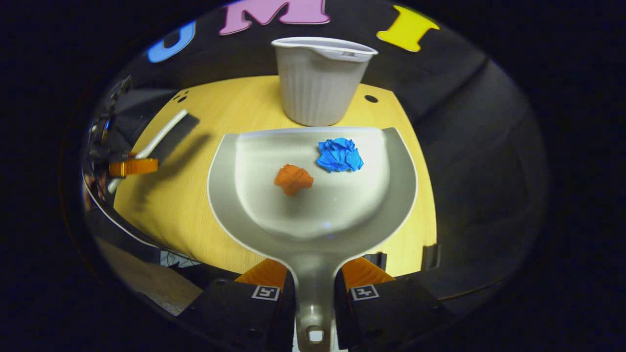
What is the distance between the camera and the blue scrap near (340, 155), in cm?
17.8 centimetres

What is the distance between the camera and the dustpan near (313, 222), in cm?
16.1 centimetres

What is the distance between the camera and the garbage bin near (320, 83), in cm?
23.7 centimetres

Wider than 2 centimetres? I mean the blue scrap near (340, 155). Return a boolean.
true

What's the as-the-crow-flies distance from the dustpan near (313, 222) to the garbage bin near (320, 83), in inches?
10.4 inches

